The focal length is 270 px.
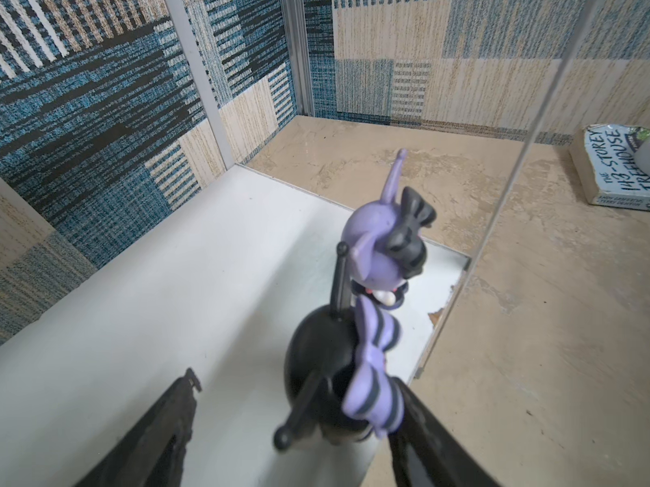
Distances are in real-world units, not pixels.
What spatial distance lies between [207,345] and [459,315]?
0.273 m

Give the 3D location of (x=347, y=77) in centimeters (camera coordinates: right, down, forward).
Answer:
(4.8, -34.8, 61.2)

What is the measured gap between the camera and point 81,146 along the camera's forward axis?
30.8 cm

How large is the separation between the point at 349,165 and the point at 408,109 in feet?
0.692

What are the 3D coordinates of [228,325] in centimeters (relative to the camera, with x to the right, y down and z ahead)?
(-5.3, 4.2, 14.4)

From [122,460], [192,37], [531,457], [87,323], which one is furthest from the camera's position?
[531,457]

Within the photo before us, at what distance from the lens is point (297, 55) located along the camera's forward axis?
60.6 centimetres

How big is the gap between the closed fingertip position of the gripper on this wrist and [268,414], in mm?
33

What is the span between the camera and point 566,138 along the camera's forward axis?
0.528 metres

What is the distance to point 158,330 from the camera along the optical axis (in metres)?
0.145

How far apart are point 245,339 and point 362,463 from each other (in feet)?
0.231

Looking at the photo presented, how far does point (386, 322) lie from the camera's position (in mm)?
80

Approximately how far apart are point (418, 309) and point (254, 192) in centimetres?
14.2

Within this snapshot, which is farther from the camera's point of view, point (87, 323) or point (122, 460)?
point (87, 323)

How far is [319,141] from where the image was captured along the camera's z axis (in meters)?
0.572

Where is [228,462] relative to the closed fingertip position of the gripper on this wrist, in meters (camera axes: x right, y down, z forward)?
(-0.025, 0.034, 0.013)

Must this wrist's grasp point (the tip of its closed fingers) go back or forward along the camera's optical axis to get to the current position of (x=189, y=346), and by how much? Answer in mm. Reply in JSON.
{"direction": "forward", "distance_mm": 43}

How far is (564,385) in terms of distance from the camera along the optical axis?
273mm

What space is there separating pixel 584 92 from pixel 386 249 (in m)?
0.572

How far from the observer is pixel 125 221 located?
382 millimetres

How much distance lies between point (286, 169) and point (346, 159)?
11.5 cm

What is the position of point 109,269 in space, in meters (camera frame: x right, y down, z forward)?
(-0.151, 0.017, 0.174)

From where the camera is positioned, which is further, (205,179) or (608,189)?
(205,179)

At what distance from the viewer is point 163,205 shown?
433 mm

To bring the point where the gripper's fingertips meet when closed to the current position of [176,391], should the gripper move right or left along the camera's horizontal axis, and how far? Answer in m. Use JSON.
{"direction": "left", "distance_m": 0.032}

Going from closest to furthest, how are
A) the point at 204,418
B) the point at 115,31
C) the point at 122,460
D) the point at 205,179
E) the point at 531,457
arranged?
the point at 122,460, the point at 204,418, the point at 531,457, the point at 115,31, the point at 205,179

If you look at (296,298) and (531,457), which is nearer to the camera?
(296,298)
